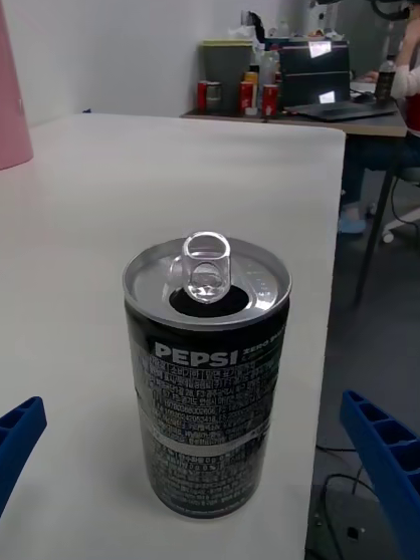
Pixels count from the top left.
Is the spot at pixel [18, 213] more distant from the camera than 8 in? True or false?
true
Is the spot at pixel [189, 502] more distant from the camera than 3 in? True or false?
true
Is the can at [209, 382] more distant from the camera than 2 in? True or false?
true
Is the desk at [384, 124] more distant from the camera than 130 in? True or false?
false
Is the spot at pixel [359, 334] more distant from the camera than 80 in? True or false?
false
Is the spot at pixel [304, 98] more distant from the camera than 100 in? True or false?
false
